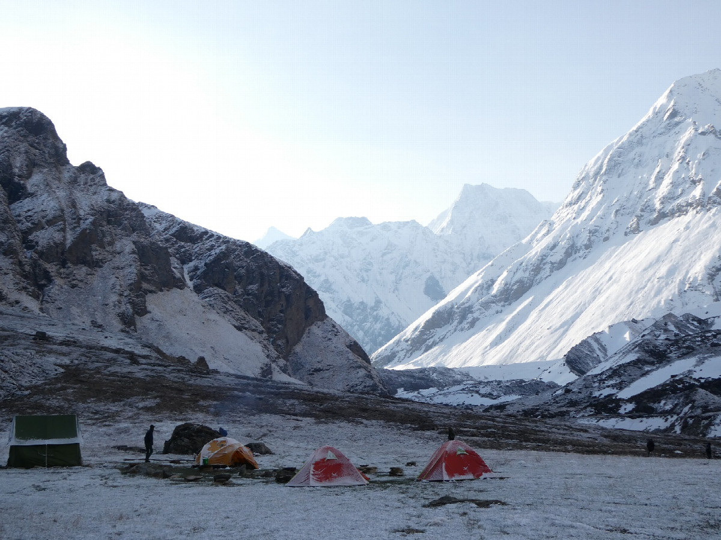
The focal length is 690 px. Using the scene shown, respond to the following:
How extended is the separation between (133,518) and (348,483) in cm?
980

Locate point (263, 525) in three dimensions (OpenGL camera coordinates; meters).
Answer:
(-2.52, -6.66, -17.81)

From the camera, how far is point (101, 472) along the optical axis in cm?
2955

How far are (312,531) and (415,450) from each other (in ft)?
97.2

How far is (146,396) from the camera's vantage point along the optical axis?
60.6 meters

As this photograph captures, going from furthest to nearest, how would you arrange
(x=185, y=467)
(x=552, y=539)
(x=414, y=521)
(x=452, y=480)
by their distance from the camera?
(x=185, y=467) > (x=452, y=480) > (x=414, y=521) > (x=552, y=539)

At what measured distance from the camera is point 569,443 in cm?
5497

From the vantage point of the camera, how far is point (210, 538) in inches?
644

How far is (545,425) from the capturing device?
235 feet

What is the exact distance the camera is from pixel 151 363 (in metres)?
79.4

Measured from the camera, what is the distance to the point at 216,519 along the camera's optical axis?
61.2ft

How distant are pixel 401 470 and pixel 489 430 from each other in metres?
31.4

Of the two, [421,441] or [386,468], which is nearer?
[386,468]

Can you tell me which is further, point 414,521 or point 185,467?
point 185,467

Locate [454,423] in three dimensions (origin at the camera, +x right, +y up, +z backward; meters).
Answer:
(8.67, -14.16, -63.22)

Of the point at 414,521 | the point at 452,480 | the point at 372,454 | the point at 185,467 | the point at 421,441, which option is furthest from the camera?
the point at 421,441

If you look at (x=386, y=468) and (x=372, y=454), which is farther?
(x=372, y=454)

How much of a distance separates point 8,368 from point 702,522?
60.3 metres

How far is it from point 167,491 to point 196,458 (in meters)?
9.38

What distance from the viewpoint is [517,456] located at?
40625mm

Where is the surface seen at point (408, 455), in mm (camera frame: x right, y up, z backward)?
(2909, -11184, -41219)

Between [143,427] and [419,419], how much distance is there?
25.9m

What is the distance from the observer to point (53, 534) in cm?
1642
